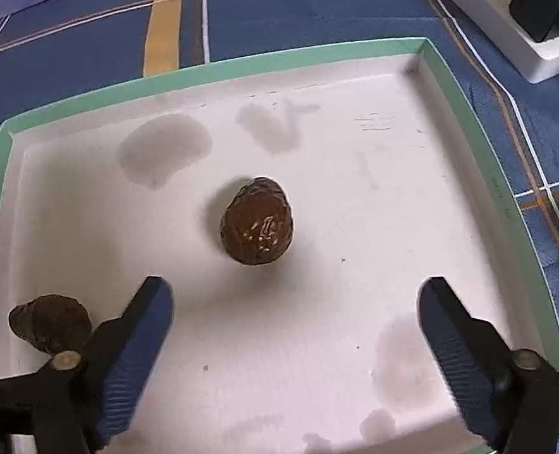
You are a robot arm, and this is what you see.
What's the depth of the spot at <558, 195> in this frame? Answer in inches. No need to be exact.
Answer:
It's roughly 8 in from the lens.
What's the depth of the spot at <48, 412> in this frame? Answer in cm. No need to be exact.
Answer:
The spot at <48, 412> sits about 6 cm away.
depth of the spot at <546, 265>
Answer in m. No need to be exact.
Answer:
It's about 0.19 m away.
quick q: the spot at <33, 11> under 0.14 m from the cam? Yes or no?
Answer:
no
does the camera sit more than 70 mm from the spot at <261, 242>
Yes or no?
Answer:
yes
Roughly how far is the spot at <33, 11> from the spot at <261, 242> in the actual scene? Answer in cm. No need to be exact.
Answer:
Straight line: 36 cm.
